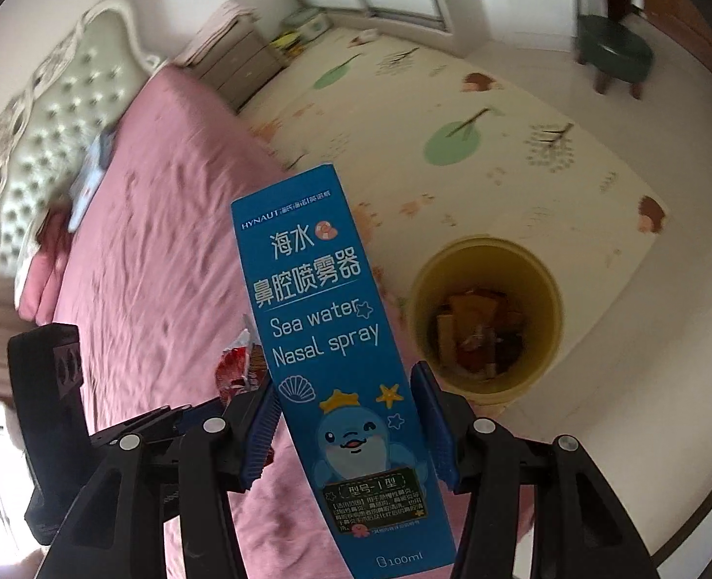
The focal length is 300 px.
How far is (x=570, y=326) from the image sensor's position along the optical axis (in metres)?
0.626

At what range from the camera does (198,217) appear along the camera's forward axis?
0.452m

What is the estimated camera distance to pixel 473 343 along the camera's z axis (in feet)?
2.226

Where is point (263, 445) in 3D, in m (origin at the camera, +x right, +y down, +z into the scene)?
(-0.028, 0.047, 0.079)

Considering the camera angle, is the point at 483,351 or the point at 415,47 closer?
the point at 483,351

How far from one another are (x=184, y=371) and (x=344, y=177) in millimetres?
820

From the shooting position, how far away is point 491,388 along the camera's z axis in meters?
0.603

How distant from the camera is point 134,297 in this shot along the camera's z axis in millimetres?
507

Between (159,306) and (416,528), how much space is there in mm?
523

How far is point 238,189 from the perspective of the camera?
43.7cm

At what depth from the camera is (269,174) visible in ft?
1.736

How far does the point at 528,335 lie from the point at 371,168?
2.333 ft

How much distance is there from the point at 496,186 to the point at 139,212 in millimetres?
979

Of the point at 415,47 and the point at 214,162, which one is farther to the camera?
the point at 415,47

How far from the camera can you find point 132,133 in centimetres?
89.3

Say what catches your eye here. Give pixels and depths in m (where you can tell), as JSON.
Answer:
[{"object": "dark green stool", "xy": [613, 49]}, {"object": "tall blue nasal spray box", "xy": [320, 307], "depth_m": 0.102}, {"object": "nightstand", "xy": [238, 58], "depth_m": 1.163}, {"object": "yellow bin", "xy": [486, 312], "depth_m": 0.680}, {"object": "wrapper", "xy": [238, 361], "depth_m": 0.176}, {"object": "tufted headboard", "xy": [48, 136]}]

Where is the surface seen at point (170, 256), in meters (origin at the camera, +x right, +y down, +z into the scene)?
(-0.335, -0.061, 0.465)

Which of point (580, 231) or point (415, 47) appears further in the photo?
point (415, 47)
